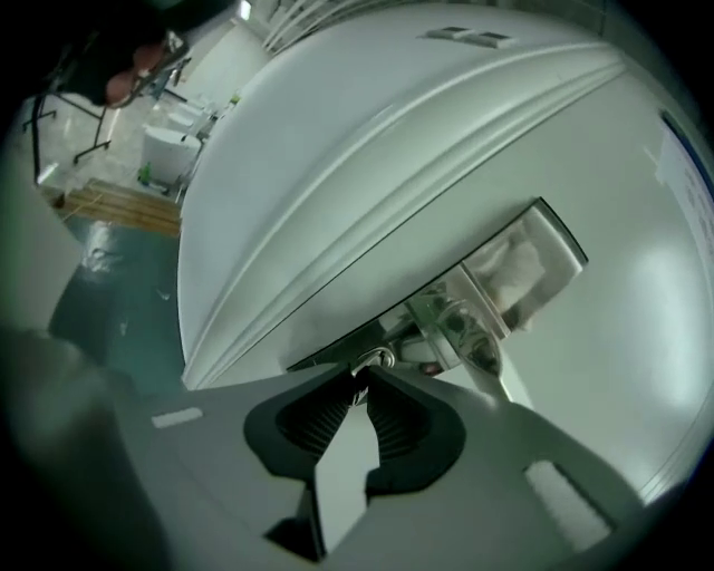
Out of the lock plate at <508, 274> and the spot at pixel <437, 262>, the one further from the camera is the spot at pixel <437, 262>.
The spot at pixel <369, 265> is at a depth of 15.9 cm.
Seen from the camera, the spot at pixel <259, 141> lies further off than the spot at pixel <325, 265> by about 7.8 cm.
The actual distance between the spot at pixel <437, 262> and the lock plate at <508, 274> is close to 5.4 cm.
